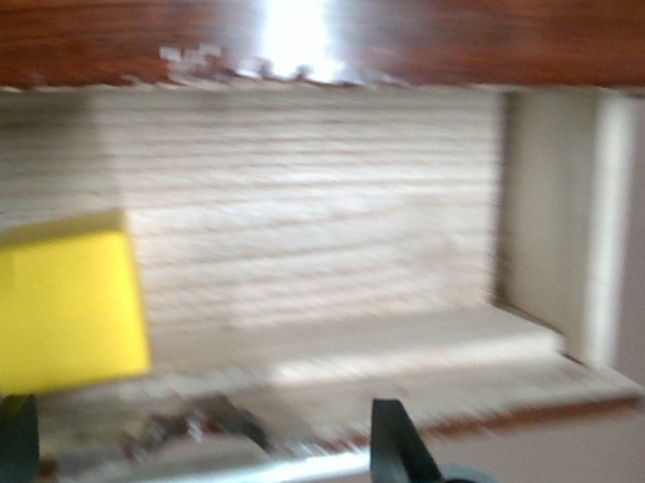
the block depth = 7.0 in
Fingers up or down in cam image for the block = up
the block lateral side = left
